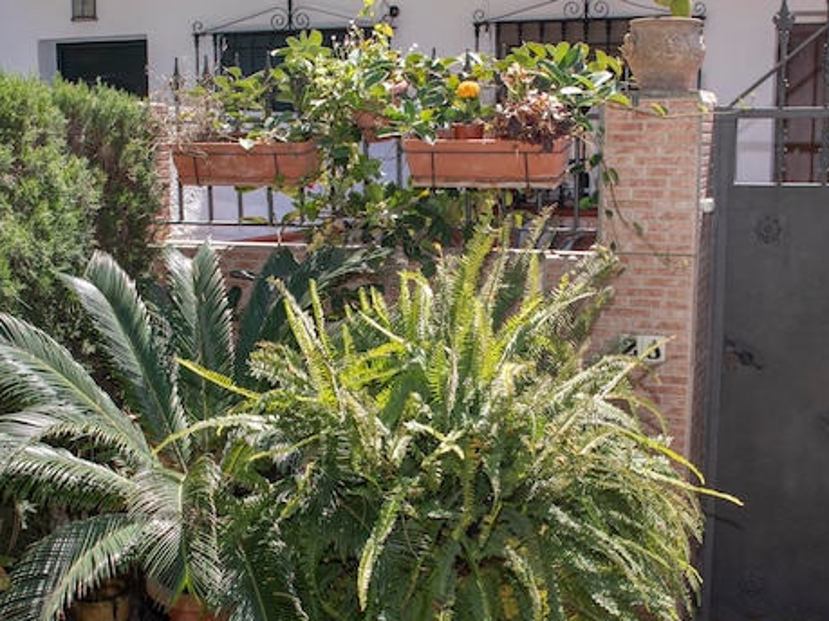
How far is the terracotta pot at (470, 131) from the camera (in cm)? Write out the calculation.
Endpoints: (452, 130), (484, 131)
Physical span ≈ 14.1 cm
Apparent span = √((484 − 452)² + (131 − 130)²) = 32 px
Focal length ≈ 1270 px
Distance = focal length × physical span / apparent span = 1270 × 14.1 / 32 = 559.6 cm
